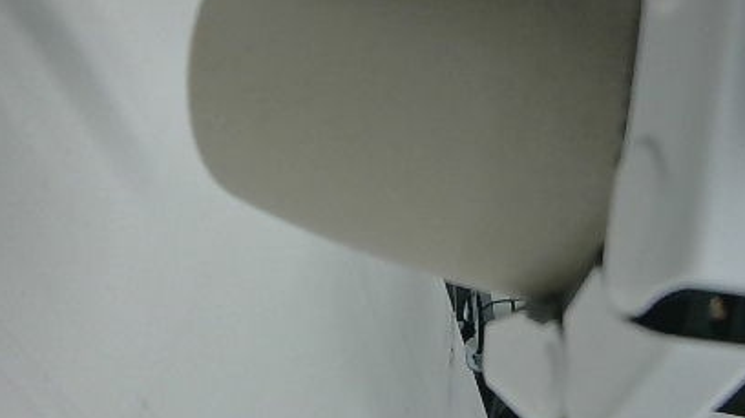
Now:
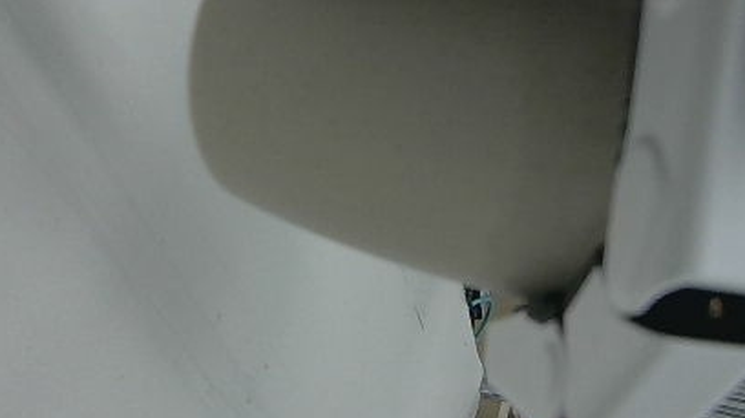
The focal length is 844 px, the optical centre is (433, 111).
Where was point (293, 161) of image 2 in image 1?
moved
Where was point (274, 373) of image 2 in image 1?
out of view
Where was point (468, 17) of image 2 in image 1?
moved
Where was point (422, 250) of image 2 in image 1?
moved
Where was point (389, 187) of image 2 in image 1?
moved
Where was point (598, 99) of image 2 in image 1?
moved
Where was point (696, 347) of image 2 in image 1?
on the gripper
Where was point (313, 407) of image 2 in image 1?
out of view
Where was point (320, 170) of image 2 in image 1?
moved
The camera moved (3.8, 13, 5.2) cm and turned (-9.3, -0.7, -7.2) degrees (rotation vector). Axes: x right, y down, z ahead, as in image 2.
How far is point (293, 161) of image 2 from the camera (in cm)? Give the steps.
In image 1: it moved, so can't triangulate
Depth ≈ 12.5 cm
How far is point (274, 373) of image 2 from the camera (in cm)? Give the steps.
In image 1: out of view, so can't triangulate
Depth ≈ 64.6 cm
